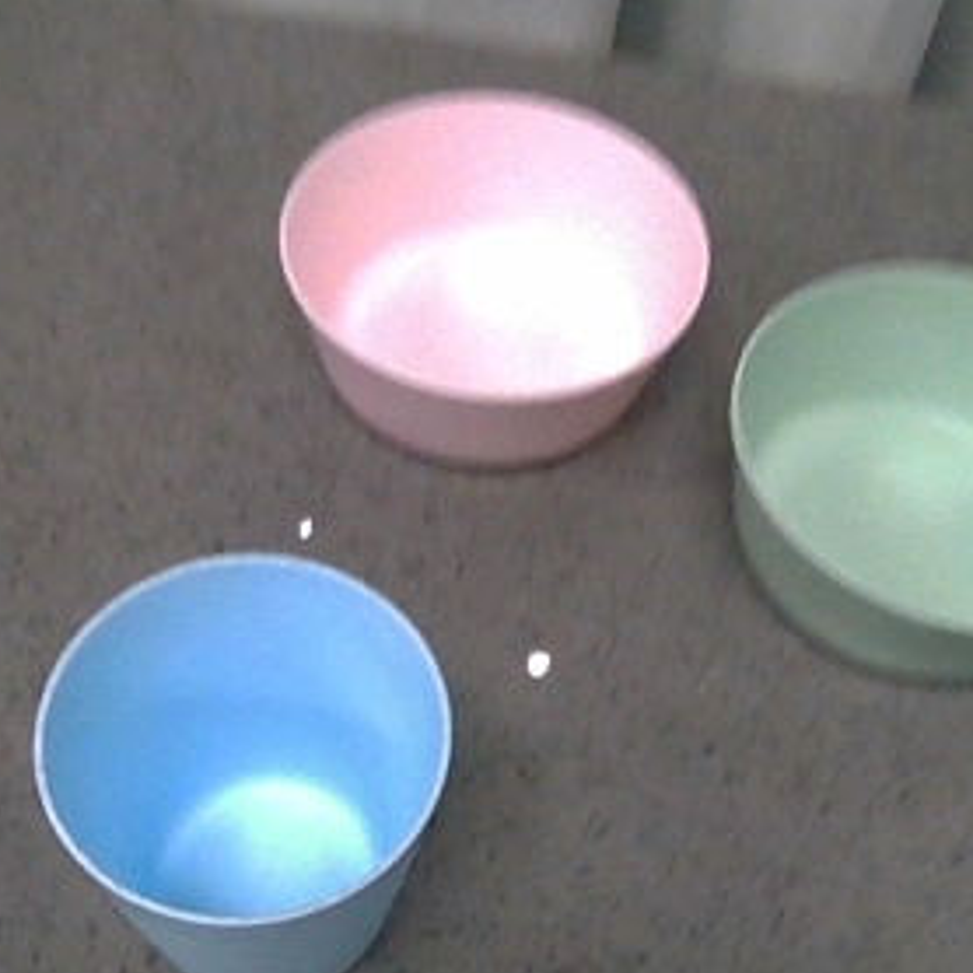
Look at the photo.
* **width across the pink bowl at column 495, row 253:** 11.5 centimeters.
